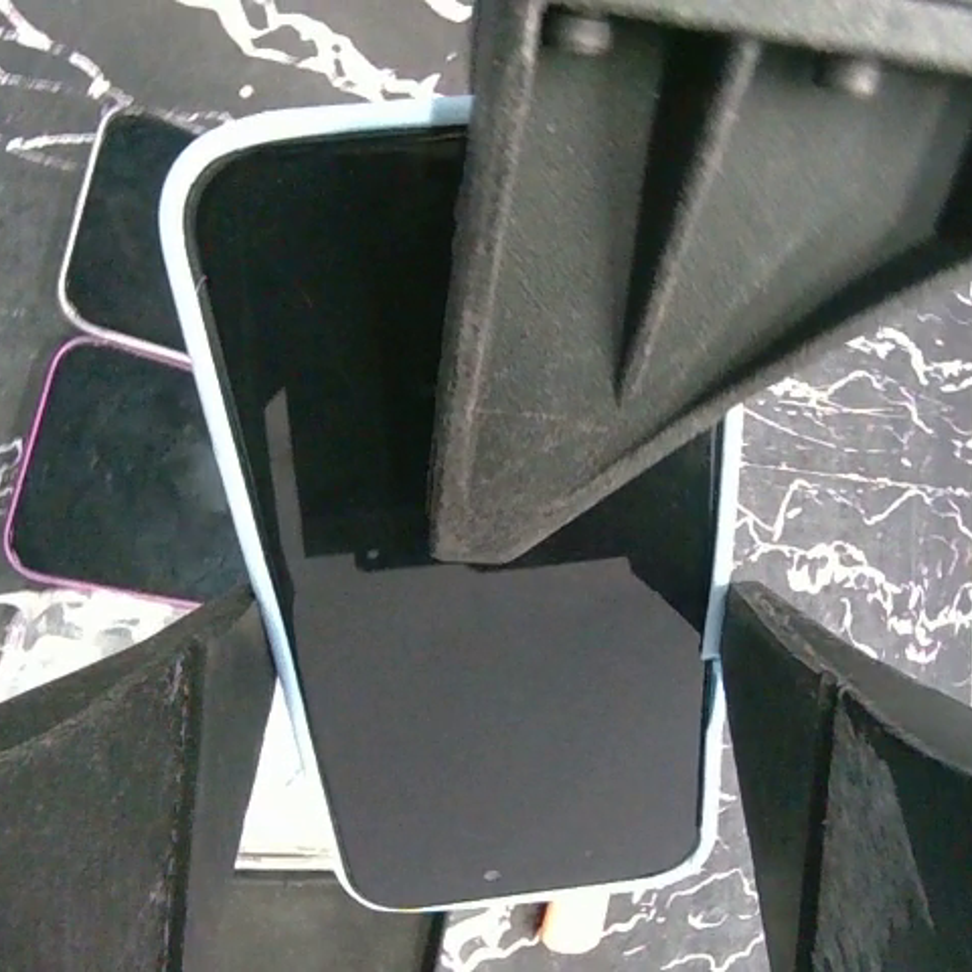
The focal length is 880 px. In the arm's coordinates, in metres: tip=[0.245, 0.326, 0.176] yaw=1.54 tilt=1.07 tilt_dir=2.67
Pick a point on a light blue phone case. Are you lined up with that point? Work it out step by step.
Light blue phone case: at (264, 608)
Going straight down, the gripper lands at: (499, 598)
Error right in the picture: about -0.038 m
Error up in the picture: about 0.000 m
Picture right, in the arm's axes = (cos(yaw), sin(yaw)) = (cos(1.54), sin(1.54)) = (0.031, 1.000)
Picture up, in the arm's axes = (-sin(yaw), cos(yaw)) = (-1.000, 0.031)
Move = error right * picture right + error up * picture up = -0.038 * (0.031, 1.000) + 0.000 * (-1.000, 0.031) = (-0.001, -0.038) m
Goal = tip + move = (0.245, 0.326) + (-0.001, -0.038) = (0.244, 0.288) m
Distance to move = sqrt((-0.001)^2 + (-0.038)^2) = 0.038 m
Lined up (within 0.02 m)? 0.038 >= 0.02, so no
